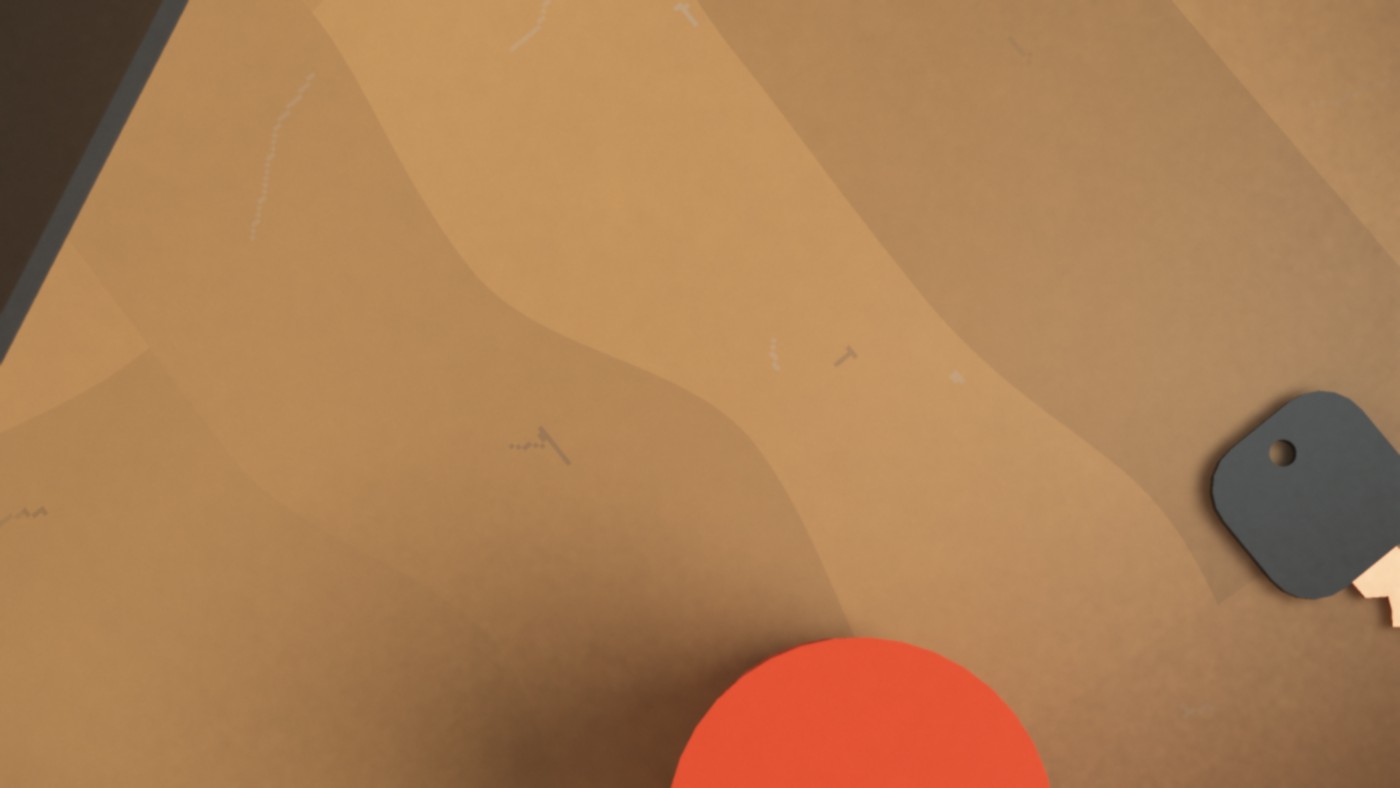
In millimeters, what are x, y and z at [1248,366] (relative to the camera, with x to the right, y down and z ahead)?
(82, -4, 470)

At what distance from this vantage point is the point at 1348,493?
0.464 metres

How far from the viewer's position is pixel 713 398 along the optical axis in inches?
18.55

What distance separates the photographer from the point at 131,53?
0.314 metres

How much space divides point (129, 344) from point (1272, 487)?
17.1cm

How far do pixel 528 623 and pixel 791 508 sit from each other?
0.043 meters

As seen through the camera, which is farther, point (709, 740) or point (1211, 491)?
point (1211, 491)

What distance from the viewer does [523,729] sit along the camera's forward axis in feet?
1.535

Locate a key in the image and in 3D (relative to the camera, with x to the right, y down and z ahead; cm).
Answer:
[1316,501], at (9.1, 1.6, 46.4)

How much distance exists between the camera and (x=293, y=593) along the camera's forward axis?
0.470m

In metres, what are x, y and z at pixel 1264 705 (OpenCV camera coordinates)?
(0.083, 0.046, 0.466)

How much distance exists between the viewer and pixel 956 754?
1.283 feet

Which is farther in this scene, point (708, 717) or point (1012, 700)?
point (1012, 700)

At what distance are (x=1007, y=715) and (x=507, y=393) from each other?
112 millimetres

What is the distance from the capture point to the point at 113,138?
1.066 ft

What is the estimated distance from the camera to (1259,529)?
46.4cm

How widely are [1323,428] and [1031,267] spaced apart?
4.9 cm

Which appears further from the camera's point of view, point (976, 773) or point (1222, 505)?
point (1222, 505)
